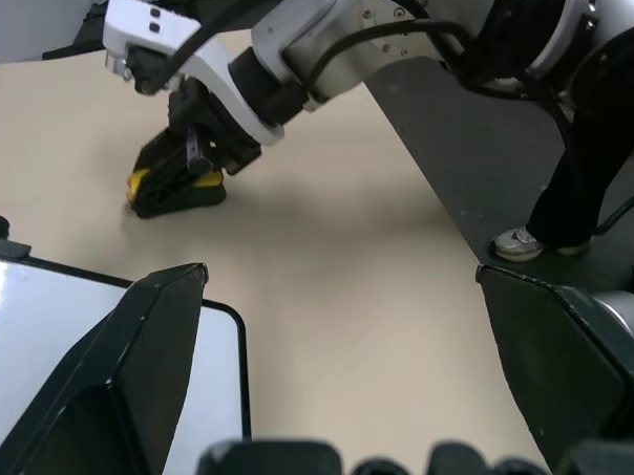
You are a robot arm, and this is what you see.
Where along the depth axis is the eraser at (139, 182), counting from the camera, in inches?
10.7 inches

How far is the point at (234, 168) from me, looking through this camera, in inches?
10.3 inches

Check whether the distance from the camera to the point at (146, 281) exceeds 2.2 inches.
yes

Please report the distance between the lens and the point at (187, 174). Measure in inches.
10.1 inches

So how far away from us is the point at (294, 425) in this picture, in inches?
7.3 inches

What distance separates the point at (47, 288) from the camera, in inches?
6.3 inches

What's the as-the-crow-flies distance from the eraser at (139, 182) to the point at (187, 174), in inches?
1.6 inches

From this vantage point, how far off is the point at (261, 38), in inches?
8.8 inches

